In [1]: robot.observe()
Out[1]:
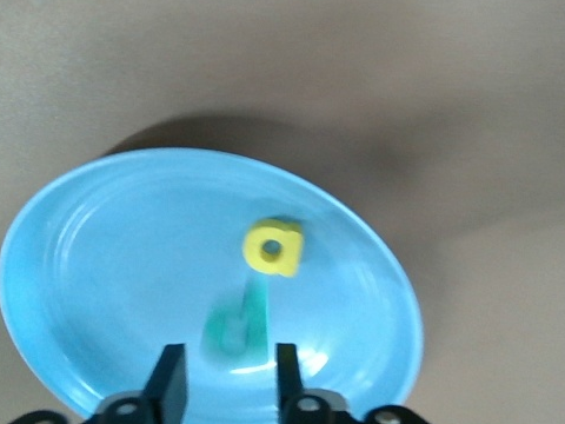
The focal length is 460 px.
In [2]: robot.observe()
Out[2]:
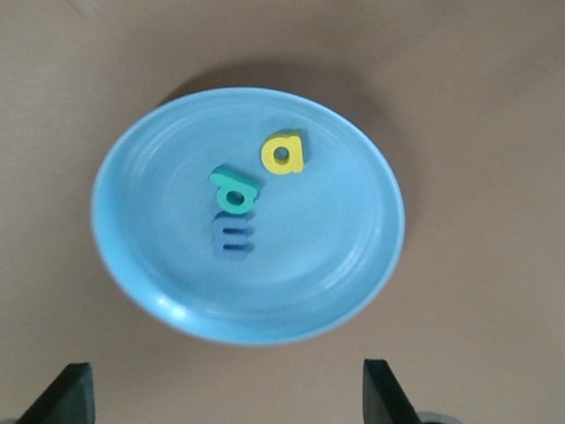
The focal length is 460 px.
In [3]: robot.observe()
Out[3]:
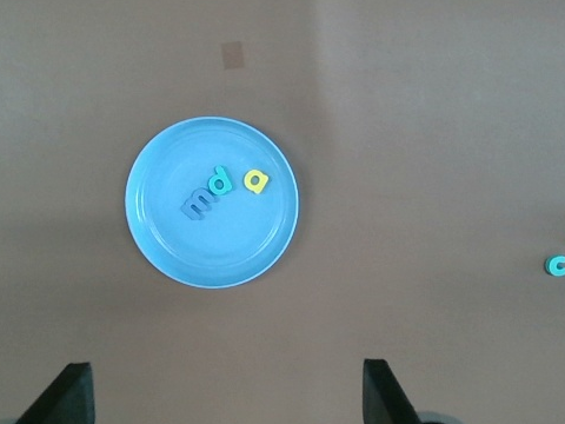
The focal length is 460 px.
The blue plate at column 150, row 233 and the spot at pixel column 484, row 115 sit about 416mm from each other.
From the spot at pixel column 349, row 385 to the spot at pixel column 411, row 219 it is 223mm.
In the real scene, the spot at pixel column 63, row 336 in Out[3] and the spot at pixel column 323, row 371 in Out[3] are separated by 329mm, point to point.
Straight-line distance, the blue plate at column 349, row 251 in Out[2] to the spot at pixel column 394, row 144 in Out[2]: 80mm.
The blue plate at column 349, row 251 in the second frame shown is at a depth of 320mm.
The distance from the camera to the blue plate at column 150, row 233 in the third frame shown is 533mm.
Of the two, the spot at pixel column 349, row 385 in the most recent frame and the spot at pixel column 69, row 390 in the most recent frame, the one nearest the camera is the spot at pixel column 69, row 390 in the most recent frame.
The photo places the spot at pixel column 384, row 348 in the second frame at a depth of 386mm.
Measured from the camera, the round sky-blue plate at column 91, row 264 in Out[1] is 219mm away.
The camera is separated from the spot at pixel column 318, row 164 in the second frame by 287mm.
